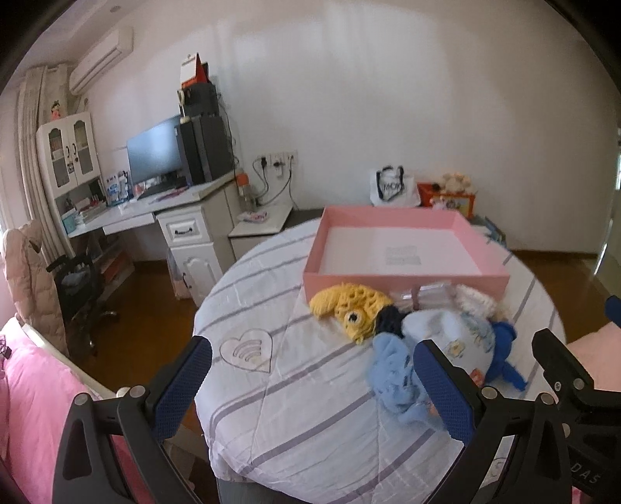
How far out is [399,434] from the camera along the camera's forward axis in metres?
0.151

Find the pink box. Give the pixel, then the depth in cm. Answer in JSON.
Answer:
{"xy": [403, 279], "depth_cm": 25.5}

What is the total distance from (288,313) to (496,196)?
6.336 feet

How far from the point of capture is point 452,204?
1263 millimetres

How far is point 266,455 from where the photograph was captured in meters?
0.150

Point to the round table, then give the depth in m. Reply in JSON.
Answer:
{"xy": [271, 388], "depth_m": 0.206}

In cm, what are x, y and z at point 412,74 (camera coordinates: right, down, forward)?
(63.5, -123.6, 104.1)

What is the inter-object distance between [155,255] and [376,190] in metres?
2.122

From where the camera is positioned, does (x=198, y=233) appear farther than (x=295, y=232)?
Yes

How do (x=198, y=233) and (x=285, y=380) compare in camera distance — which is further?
(x=198, y=233)

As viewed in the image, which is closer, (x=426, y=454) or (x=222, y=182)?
(x=426, y=454)

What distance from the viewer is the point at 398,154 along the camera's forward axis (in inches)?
54.22

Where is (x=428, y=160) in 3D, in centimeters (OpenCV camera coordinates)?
(78.5, -74.1, 136.3)

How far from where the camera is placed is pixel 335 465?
0.138 metres

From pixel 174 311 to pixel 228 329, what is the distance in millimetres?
1491

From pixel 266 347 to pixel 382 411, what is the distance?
0.446 feet

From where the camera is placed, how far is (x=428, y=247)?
1.264 ft

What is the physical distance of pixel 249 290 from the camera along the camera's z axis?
0.330 meters

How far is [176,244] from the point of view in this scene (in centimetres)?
127.2

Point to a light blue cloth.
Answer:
[392,372]

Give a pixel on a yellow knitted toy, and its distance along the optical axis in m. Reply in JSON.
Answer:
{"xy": [349, 310], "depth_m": 0.252}
